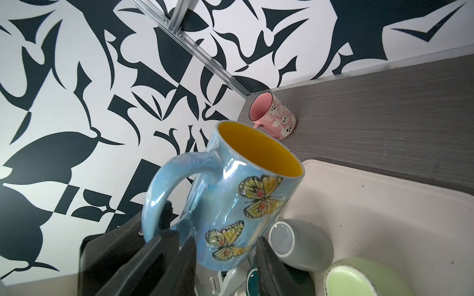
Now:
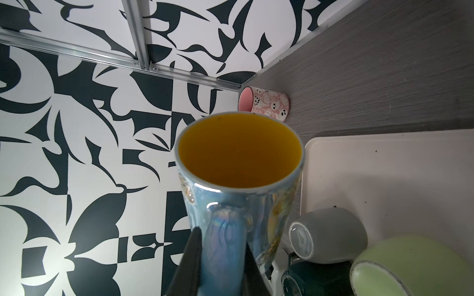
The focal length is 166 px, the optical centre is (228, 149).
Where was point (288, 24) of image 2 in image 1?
[319, 59]
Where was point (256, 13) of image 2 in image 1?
[300, 35]
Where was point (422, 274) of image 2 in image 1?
[387, 285]
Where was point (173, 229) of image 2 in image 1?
[132, 199]
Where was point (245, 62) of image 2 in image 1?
[265, 74]
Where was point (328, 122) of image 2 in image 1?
[327, 150]
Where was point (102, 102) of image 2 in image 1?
[113, 38]
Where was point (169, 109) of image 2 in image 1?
[178, 81]
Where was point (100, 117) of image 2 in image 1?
[104, 50]
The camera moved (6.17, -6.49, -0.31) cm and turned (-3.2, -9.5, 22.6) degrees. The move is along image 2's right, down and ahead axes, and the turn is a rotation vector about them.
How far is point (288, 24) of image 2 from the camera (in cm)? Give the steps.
Same point in image 1: (319, 59)
Lens distortion: small, but non-square pixels can throw off triangulation
Depth ≈ 40.7 cm
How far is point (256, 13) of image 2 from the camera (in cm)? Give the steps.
Same point in image 1: (300, 35)
Lens distortion: small, but non-square pixels can throw off triangulation
Depth ≈ 38.5 cm
